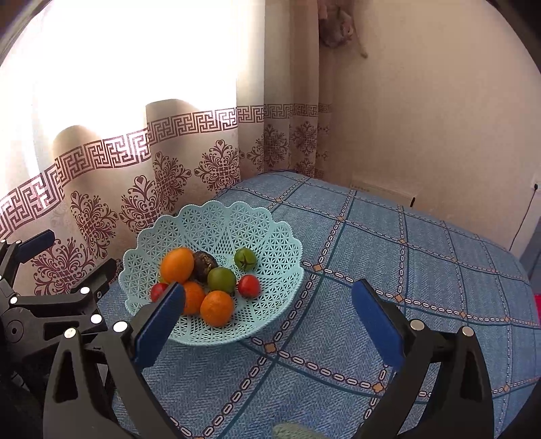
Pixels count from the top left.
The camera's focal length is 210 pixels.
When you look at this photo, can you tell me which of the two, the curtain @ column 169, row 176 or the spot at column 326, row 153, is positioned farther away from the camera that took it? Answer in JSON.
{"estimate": "spot at column 326, row 153"}
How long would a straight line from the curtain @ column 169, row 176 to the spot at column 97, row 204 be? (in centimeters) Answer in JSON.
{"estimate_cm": 18.3}
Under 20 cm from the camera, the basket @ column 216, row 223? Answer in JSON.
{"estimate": false}
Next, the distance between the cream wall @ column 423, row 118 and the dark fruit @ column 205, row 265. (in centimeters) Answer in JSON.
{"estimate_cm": 118.5}
